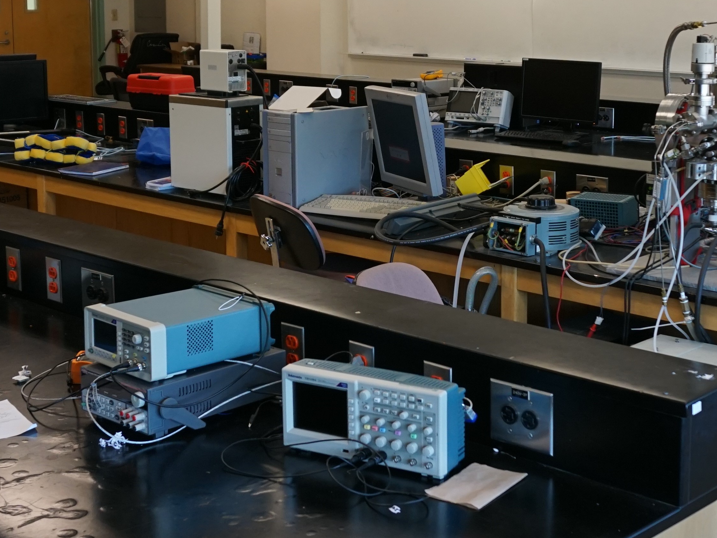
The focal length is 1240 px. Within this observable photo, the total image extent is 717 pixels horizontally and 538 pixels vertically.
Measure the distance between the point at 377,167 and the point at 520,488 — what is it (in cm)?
270

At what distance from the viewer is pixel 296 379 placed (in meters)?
2.03

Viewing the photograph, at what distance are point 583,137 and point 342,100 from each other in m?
1.68

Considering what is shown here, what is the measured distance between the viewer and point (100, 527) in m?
1.78

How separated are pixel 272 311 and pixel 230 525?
25.9 inches

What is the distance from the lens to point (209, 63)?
4757 millimetres

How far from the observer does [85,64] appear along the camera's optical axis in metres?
11.9

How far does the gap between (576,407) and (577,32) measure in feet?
22.9

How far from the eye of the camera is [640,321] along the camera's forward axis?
3.38m

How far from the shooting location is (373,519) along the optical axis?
70.6 inches

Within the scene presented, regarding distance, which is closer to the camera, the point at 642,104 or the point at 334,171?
the point at 334,171

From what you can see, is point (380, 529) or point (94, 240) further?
point (94, 240)

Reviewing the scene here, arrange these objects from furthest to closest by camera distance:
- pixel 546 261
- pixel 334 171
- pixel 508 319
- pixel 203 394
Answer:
pixel 334 171, pixel 546 261, pixel 508 319, pixel 203 394

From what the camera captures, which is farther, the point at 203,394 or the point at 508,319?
the point at 508,319

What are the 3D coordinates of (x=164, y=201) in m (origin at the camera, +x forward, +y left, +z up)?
(4.79, 0.74, 0.26)

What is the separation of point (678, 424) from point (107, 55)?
35.1 ft

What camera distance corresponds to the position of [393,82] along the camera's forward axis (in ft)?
21.7

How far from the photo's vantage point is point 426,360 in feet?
6.88

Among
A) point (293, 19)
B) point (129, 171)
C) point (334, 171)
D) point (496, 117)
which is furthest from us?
point (293, 19)

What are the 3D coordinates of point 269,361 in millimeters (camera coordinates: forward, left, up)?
(2302, 162, -170)

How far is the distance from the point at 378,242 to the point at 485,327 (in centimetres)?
176

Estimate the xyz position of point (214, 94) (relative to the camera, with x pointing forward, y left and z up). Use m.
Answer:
(4.79, 0.55, 0.67)

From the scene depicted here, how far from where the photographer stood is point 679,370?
1937mm
